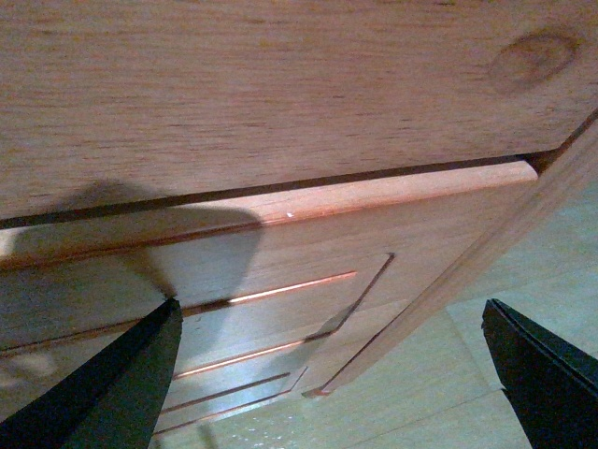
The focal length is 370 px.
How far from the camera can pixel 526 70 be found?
0.078m

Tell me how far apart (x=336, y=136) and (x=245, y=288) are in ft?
0.177

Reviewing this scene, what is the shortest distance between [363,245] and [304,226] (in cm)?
2.7

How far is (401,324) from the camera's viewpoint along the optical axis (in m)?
0.210

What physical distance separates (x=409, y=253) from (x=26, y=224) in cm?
10.8

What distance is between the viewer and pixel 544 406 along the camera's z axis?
7.9 cm

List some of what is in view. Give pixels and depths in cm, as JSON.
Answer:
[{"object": "drawer panel", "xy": [281, 271], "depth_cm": 10.6}]

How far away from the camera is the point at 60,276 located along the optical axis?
76mm

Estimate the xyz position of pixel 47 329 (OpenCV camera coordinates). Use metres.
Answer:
(-0.062, 0.025, 0.091)

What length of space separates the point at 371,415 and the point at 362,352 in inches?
11.09

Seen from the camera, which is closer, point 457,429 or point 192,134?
point 192,134

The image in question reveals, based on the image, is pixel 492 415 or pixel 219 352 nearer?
pixel 219 352

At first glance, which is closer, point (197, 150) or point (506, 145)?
point (197, 150)

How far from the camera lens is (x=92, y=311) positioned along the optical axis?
0.092 m

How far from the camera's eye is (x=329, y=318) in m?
0.157

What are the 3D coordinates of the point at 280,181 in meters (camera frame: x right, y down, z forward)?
(-0.004, -0.011, 0.082)

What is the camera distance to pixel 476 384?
51.8cm

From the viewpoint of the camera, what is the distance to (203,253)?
0.284ft
